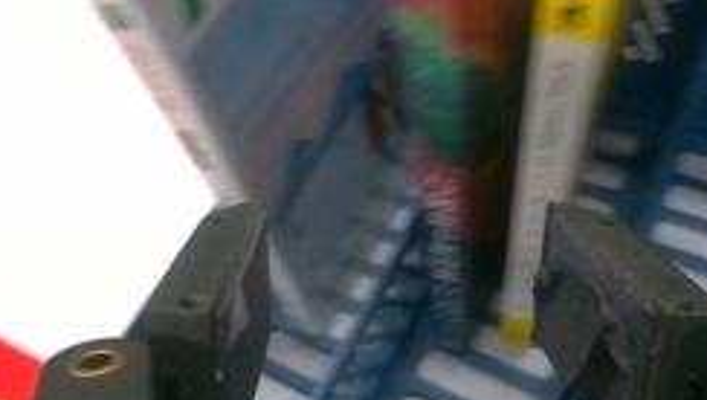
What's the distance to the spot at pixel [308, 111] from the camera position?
Around 249 millimetres.
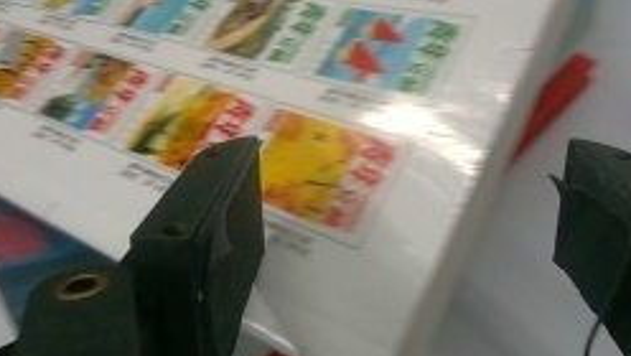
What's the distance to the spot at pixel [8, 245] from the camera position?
Around 158 millimetres.
